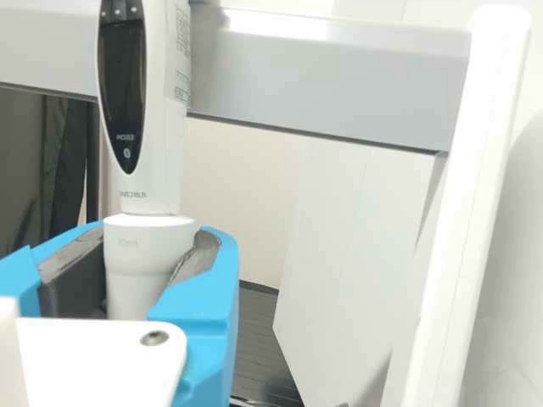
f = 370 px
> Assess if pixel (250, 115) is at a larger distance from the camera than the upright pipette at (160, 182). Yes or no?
yes
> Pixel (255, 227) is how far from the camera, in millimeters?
about 1078 millimeters
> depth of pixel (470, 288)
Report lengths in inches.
about 6 inches
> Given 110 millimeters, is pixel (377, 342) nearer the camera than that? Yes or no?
no
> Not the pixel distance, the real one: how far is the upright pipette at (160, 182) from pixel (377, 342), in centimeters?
about 22 centimeters
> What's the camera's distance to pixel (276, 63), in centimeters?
about 16 centimeters
